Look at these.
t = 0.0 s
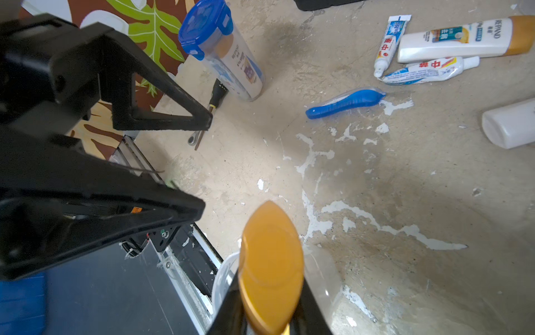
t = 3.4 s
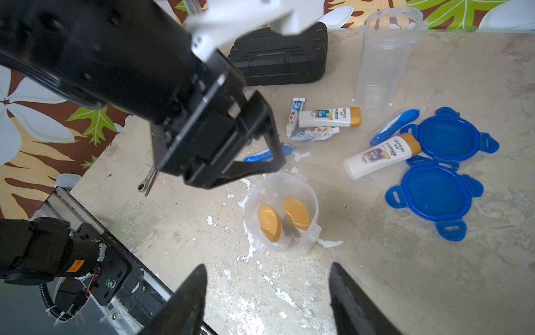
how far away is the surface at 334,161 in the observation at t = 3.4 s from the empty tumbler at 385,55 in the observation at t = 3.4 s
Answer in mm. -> 172
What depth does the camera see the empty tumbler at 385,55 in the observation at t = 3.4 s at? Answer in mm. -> 284
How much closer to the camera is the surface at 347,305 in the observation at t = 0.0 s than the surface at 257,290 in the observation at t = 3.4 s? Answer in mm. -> 86
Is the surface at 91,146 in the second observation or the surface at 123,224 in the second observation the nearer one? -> surface at 123,224 in the second observation
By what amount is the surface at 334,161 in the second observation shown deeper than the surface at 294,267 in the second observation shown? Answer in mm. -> 58
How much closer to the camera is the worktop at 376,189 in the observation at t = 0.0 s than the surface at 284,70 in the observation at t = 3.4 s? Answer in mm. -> 206
